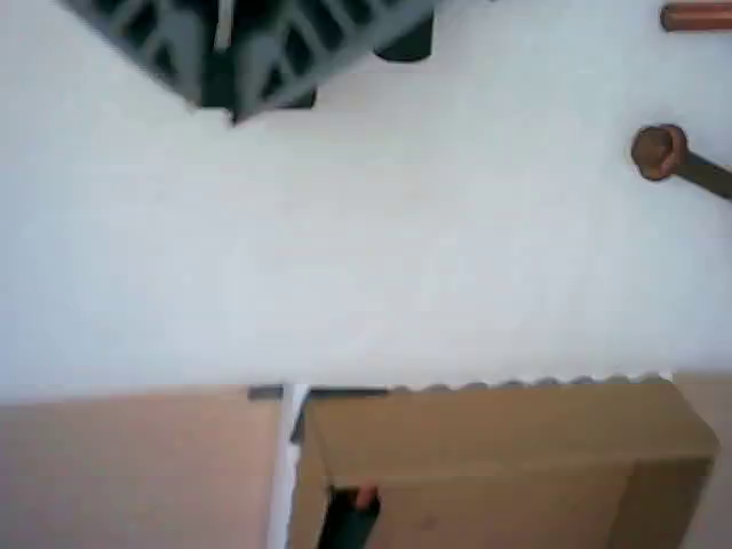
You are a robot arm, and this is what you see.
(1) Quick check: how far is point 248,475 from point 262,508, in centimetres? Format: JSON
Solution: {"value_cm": 1.5}
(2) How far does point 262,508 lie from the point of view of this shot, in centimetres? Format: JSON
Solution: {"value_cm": 19.4}
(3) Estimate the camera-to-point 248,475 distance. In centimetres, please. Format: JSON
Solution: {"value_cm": 19.0}
